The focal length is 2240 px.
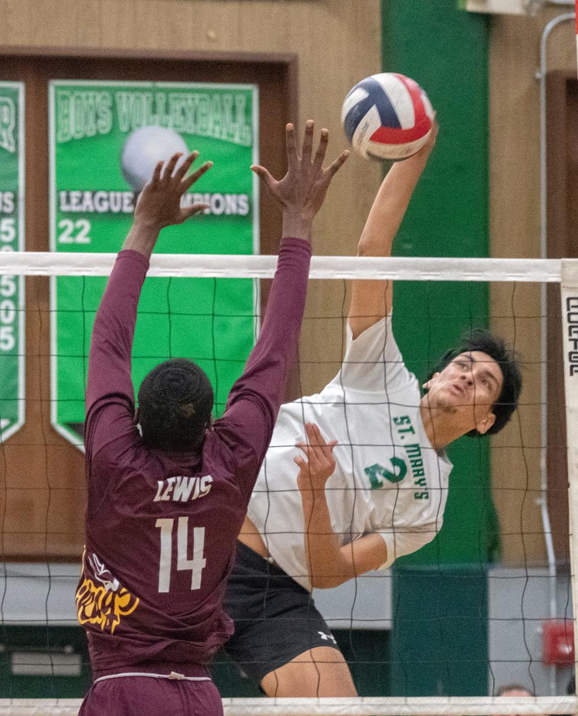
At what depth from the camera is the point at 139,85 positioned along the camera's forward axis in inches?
526

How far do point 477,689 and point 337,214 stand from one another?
2.95 metres

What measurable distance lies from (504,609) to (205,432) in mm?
7604

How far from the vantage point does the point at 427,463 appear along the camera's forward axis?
8.80m

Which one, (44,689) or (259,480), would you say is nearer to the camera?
(259,480)

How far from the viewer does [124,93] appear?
13.3m

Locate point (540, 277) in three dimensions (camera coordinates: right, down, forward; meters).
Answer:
(0.91, -0.29, 8.13)

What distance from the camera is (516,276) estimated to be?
26.6ft

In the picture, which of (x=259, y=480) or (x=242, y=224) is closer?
(x=259, y=480)

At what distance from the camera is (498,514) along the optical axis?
13.5 metres

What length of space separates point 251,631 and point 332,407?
0.95 meters

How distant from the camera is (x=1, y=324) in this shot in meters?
13.1

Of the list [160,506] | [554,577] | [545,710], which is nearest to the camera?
[160,506]

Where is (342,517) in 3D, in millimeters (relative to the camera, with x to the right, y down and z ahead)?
(209, 619, 8711)

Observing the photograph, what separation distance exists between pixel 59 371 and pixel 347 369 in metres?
4.63

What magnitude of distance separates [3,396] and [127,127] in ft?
5.78

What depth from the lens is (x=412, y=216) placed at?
44.3 ft

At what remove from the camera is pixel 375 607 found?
13.0 m

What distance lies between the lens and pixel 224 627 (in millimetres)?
6039

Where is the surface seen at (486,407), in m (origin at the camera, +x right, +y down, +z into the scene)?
(0.77, 0.19, 8.75)

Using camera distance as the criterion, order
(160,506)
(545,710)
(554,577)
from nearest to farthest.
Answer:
(160,506)
(545,710)
(554,577)

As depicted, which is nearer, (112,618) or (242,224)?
(112,618)

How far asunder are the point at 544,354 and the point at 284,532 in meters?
5.30
